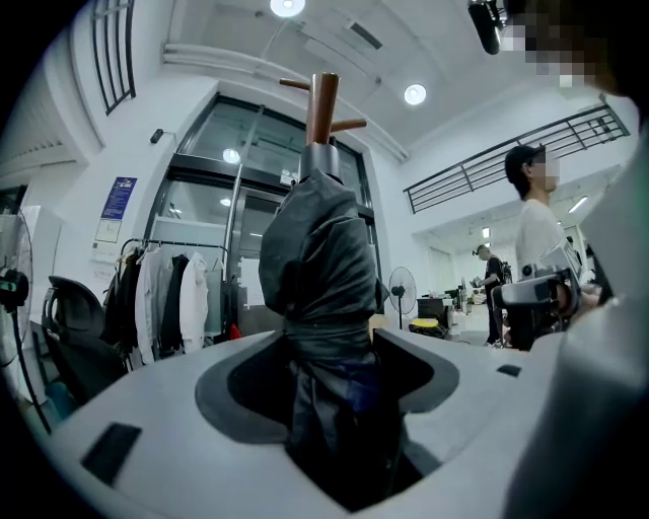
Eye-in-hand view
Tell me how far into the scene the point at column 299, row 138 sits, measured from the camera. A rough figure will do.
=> From where the picture was taken, the point at column 299, row 138 is about 252 centimetres away.
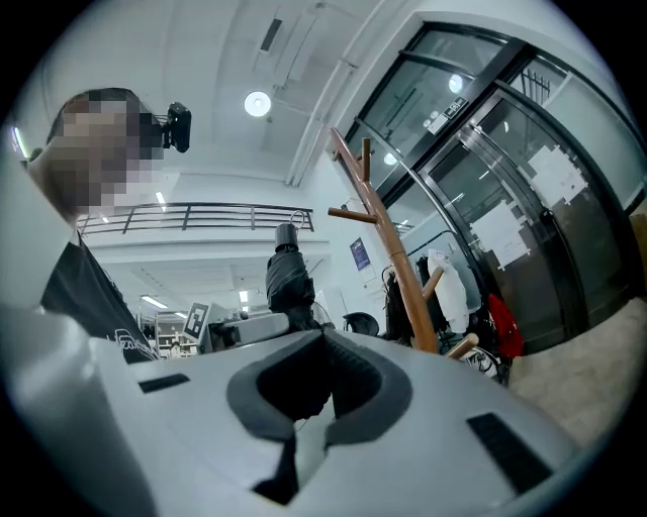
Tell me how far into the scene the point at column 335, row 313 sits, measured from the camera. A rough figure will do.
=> From where the picture was taken, the point at column 335, row 313 is about 245 centimetres away.
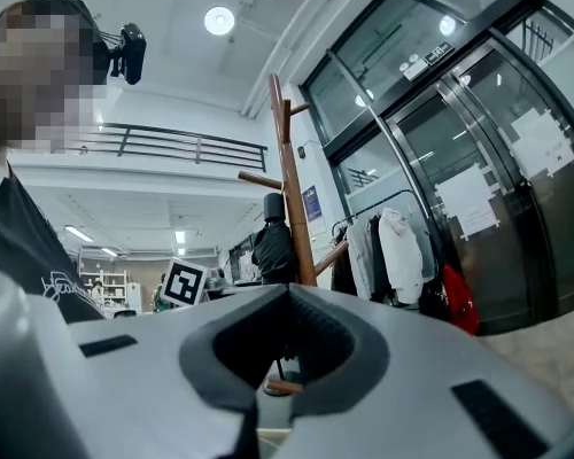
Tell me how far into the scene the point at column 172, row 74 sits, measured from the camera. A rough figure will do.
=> From where the picture was taken, the point at column 172, row 74 is about 237 centimetres away.
